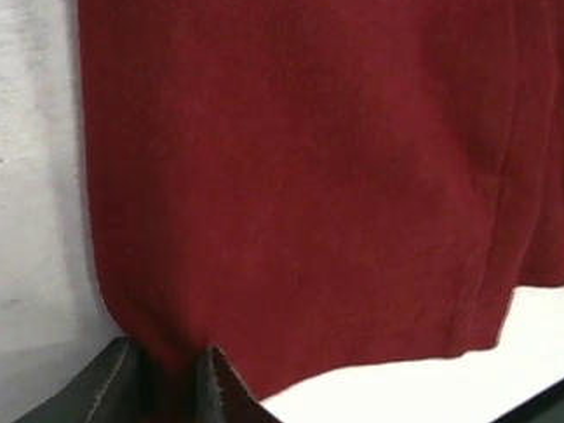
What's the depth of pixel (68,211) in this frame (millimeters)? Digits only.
125
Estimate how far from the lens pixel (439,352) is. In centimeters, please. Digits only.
20.6
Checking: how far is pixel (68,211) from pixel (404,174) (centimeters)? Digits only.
8.1
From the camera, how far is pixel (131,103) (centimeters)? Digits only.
12.0
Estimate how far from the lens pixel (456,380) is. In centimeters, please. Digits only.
24.3
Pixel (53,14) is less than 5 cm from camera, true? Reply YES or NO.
NO.
